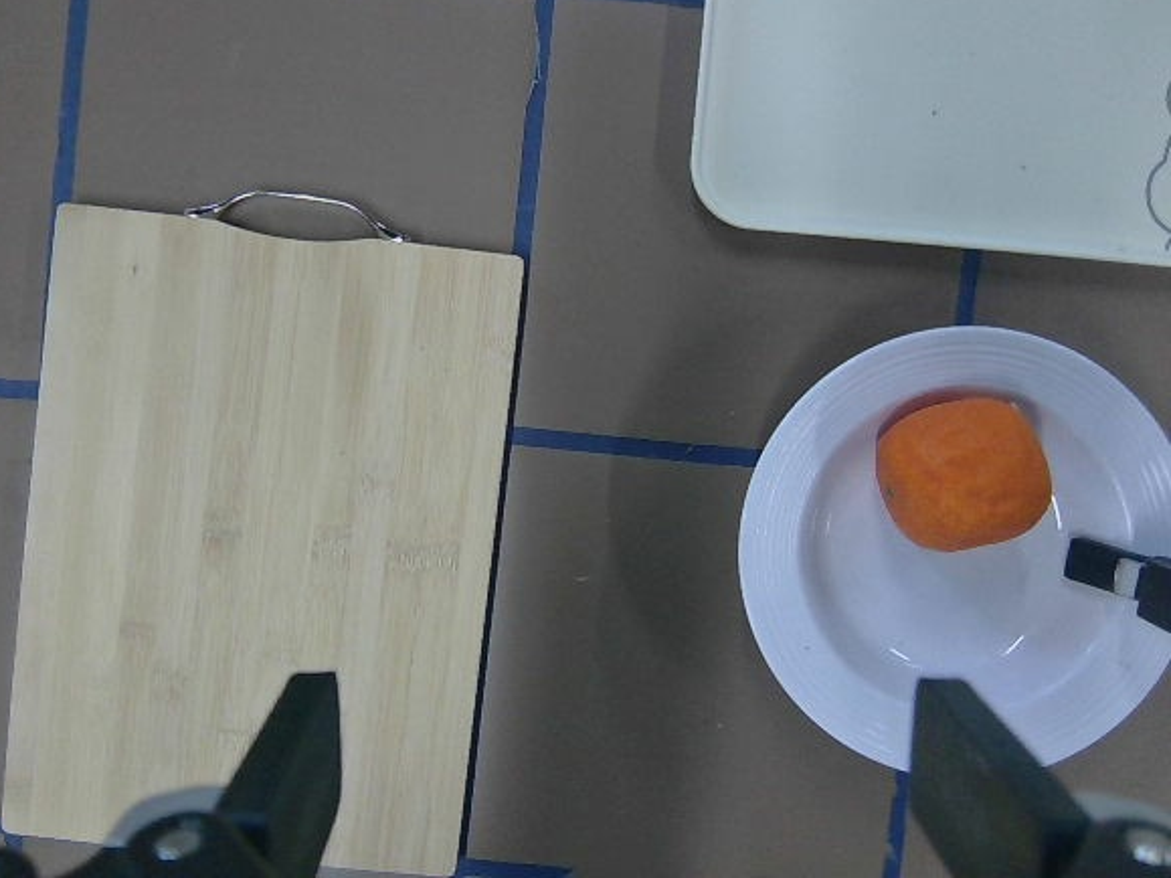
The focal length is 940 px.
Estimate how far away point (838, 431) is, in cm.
48.4
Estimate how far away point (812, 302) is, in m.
0.512
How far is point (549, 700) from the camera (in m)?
0.519
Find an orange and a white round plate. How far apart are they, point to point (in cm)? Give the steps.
Orange: pixel (961, 472), depth ≈ 46.2 cm
White round plate: pixel (858, 613), depth ≈ 51.3 cm
Difference in the image plane ≈ 8.9 cm
Depth difference = 51.3 − 46.2 = 5.1 cm
Distance = √(difference in the image plane² + depth difference²) = √(8.9² + 5.1²) = 10.3 cm
